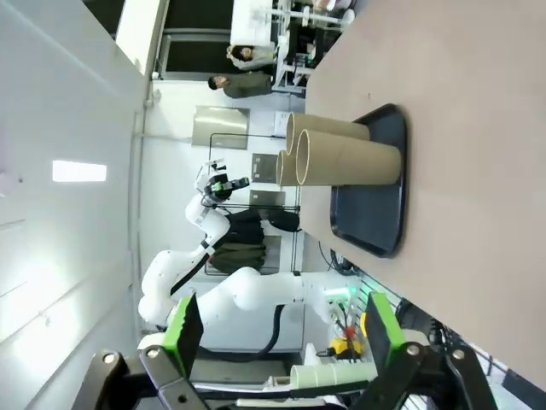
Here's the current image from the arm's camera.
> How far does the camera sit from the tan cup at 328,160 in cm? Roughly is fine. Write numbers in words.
Forty-four centimetres.
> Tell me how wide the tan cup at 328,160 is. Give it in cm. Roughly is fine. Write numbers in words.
Seven centimetres.
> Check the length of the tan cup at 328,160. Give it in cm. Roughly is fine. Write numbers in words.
Seventeen centimetres.
